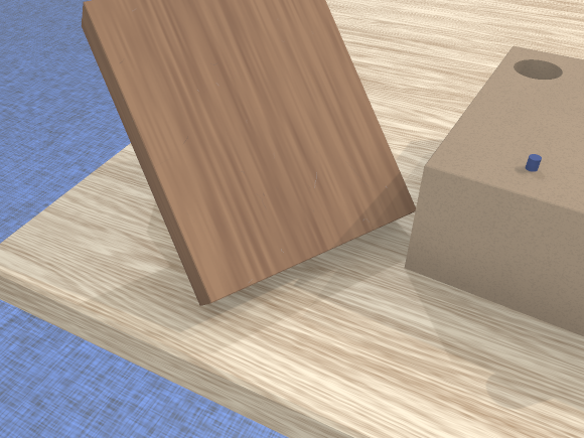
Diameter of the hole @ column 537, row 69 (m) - 0.028 meters
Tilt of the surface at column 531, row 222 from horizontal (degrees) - 90 deg
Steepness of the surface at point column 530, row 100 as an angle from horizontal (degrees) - 0 deg
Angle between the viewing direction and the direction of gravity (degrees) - 51 deg
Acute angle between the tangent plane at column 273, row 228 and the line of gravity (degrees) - 47 deg
